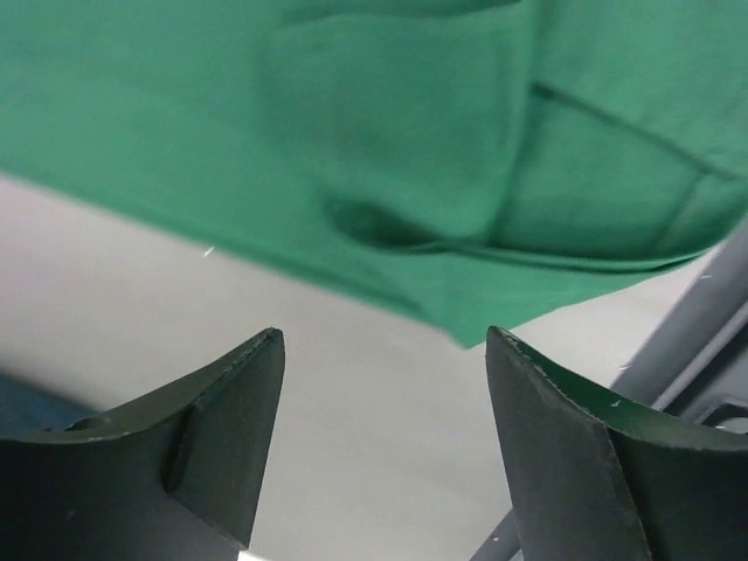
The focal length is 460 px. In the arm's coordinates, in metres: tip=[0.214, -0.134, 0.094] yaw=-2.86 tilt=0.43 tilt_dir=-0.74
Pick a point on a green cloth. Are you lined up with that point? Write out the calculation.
Green cloth: pixel (463, 164)
Where the gripper would land: (415, 261)
Offset right in the image ≈ 0.017 m
Offset up in the image ≈ 0.041 m
Image right, in the arm's axes = (cos(yaw), sin(yaw)) = (cos(-2.86), sin(-2.86)) = (-0.961, -0.278)
Image up, in the arm's axes = (-sin(yaw), cos(yaw)) = (0.278, -0.961)
Move = offset right × image right + offset up × image up = 0.017 × (-0.961, -0.278) + 0.041 × (0.278, -0.961) = (-0.005, -0.044) m
New position = tip + move = (0.214, -0.134) + (-0.005, -0.044) = (0.209, -0.178) m
Distance to move = √((-0.005)² + (-0.044)²) = 0.044 m
Lined up (within 0.02 m)? 0.044 ≥ 0.02, so no
